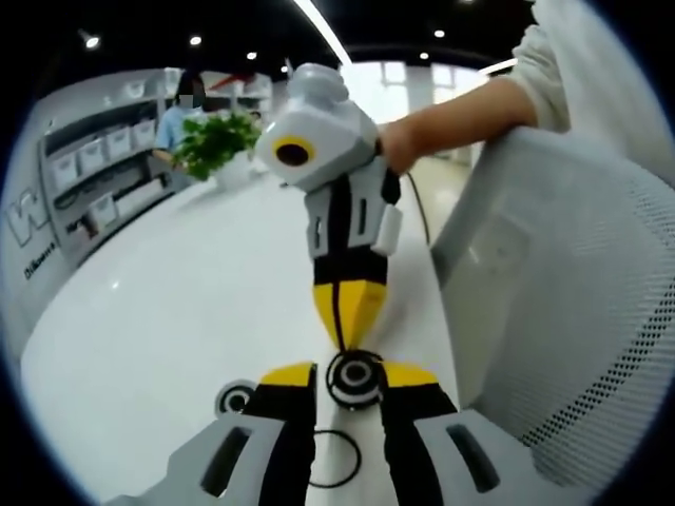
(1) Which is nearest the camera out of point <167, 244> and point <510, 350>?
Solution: Point <510, 350>.
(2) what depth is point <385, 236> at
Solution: 14 cm.
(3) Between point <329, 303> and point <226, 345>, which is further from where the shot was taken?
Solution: Point <226, 345>.
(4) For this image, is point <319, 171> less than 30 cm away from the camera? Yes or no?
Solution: Yes.
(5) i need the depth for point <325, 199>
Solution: 17 cm.
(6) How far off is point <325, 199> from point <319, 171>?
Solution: 3 cm.
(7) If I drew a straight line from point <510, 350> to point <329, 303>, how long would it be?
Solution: 16 cm.
